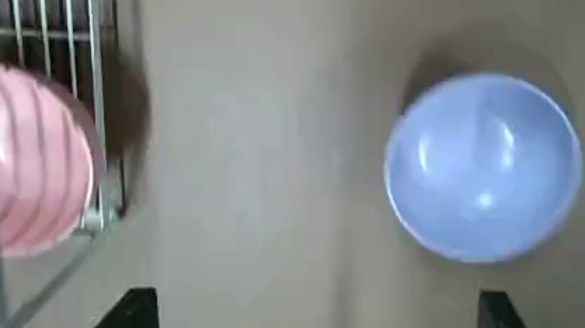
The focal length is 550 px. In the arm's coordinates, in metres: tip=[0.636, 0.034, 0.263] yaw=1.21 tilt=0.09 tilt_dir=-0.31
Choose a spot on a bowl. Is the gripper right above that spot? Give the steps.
Bowl: at (483, 153)
Spot straight below the gripper: (343, 110)
Error right in the picture ≈ 0.107 m
Error up in the picture ≈ -0.032 m
Picture right, in the arm's axes = (cos(yaw), sin(yaw)) = (cos(1.21), sin(1.21)) = (0.353, 0.936)
Picture up, in the arm's axes = (-sin(yaw), cos(yaw)) = (-0.936, 0.353)
Move = error right × picture right + error up × picture up = 0.107 × (0.353, 0.936) + (-0.032) × (-0.936, 0.353) = (0.068, 0.089) m
Target = tip + move = (0.636, 0.034) + (0.068, 0.089) = (0.704, 0.123) m
Length of the move = √(0.068² + 0.089²) = 0.112 m
Lined up (within 0.02 m)? 0.112 ≥ 0.02, so no
